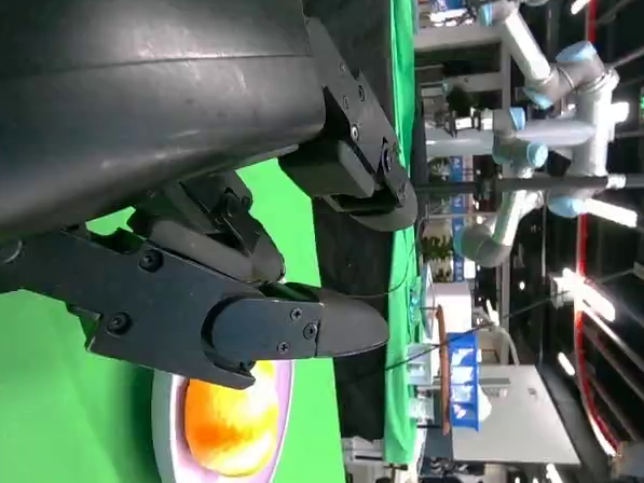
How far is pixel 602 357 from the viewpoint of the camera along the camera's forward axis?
4.79 m

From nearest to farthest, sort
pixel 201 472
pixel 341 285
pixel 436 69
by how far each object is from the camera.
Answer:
pixel 201 472 → pixel 341 285 → pixel 436 69

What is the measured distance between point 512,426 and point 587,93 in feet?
4.03

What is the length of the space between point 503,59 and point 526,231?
2.29 m

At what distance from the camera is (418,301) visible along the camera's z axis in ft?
3.99

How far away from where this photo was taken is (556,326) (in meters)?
5.22

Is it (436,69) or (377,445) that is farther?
(436,69)

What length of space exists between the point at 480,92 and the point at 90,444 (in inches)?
247.61

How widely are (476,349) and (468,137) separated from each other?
2.696 feet

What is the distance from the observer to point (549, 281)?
5239 mm

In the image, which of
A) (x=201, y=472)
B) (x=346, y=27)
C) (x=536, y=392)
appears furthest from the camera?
(x=536, y=392)

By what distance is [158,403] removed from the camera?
0.706 feet

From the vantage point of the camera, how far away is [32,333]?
0.17 meters

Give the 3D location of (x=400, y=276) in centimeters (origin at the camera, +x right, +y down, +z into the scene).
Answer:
(17.6, 7.9, 94.9)

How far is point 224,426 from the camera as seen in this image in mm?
247

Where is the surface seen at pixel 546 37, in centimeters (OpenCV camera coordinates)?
(272.9, -250.0, 509.0)

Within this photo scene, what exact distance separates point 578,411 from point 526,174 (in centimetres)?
488.4

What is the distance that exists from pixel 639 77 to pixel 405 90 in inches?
186.09

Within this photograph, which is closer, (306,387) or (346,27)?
(306,387)

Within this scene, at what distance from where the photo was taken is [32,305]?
0.551 feet

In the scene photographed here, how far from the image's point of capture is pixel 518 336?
5.35 meters

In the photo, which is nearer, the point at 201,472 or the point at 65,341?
the point at 65,341

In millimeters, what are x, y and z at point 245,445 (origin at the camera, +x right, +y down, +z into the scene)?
(-46, 123, 253)
